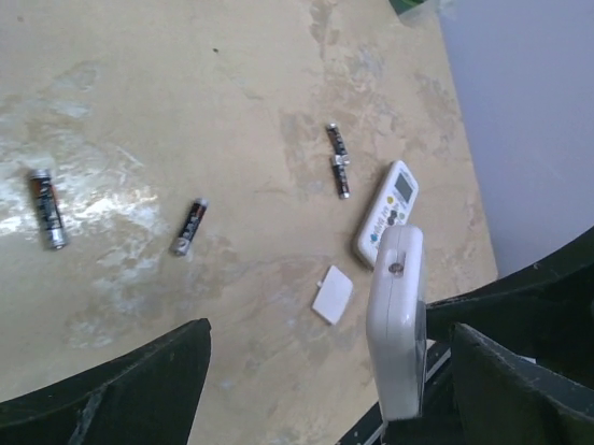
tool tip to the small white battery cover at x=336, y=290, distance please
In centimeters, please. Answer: ~25.1 centimeters
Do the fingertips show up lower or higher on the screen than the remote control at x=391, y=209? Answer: lower
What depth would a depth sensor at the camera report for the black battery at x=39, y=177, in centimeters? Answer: ~22.3 centimeters
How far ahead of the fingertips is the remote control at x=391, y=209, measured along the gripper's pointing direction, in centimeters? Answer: ~25.7 centimeters
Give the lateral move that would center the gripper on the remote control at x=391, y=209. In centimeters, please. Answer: right: 5.2 centimeters
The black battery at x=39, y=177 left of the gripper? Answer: yes
